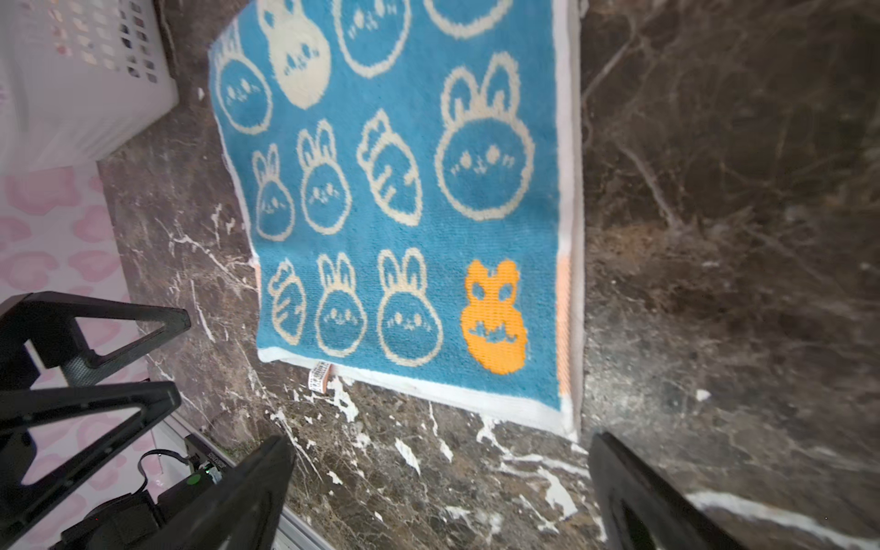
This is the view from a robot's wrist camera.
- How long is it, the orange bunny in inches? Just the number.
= 2.0
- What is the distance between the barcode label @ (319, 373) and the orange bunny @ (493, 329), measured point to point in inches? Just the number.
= 6.2
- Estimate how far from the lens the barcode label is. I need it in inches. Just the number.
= 9.6
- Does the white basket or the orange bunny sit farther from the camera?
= white basket
